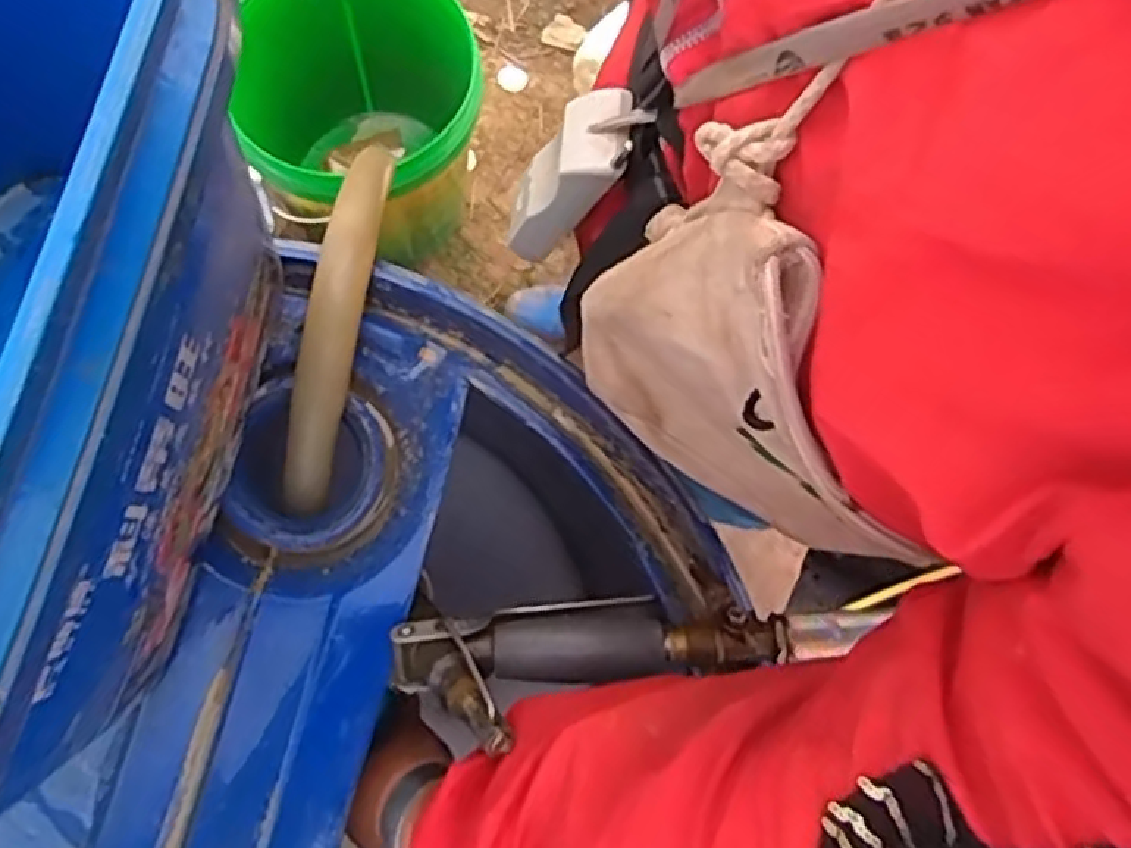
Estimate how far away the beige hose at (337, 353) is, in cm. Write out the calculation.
Endpoints: (368, 145), (293, 514)
Physical size ≈ 19.4 cm
Size in pixels = √((368 − 293)² + (514 − 145)²) = 377 px
Focal length ≈ 890 px
Depth = focal length × physical size / size in pixels = 890 × 19.4 / 377 = 45.8 cm
